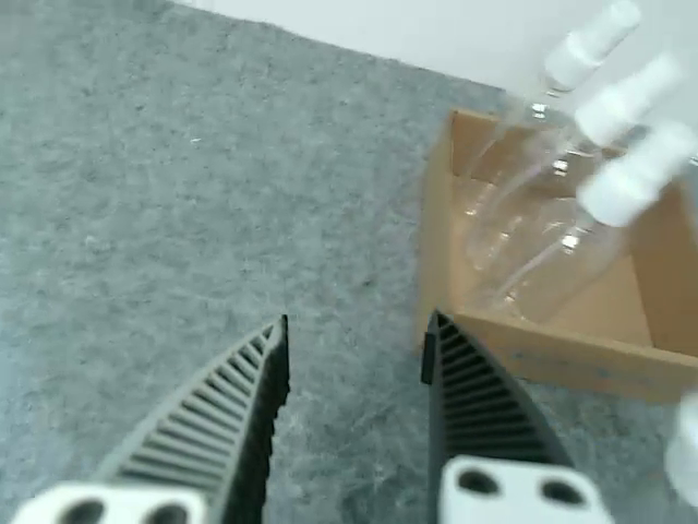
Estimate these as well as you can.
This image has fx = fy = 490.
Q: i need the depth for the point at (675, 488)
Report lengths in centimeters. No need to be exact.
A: 26 cm
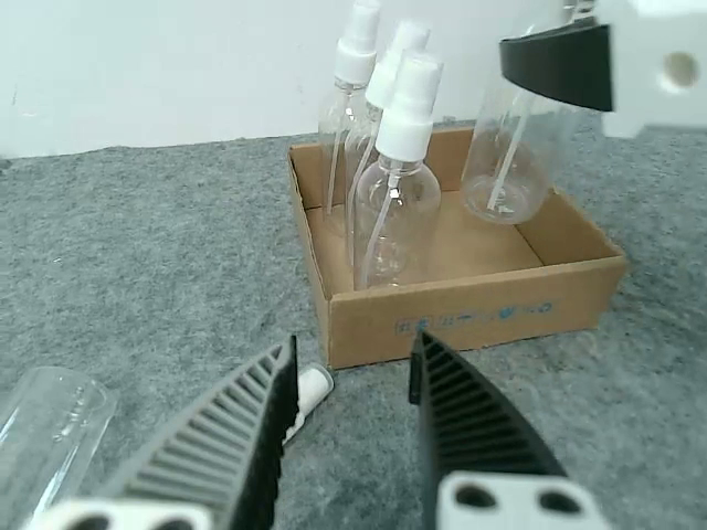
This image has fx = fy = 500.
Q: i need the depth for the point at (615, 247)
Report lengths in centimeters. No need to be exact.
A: 27 cm
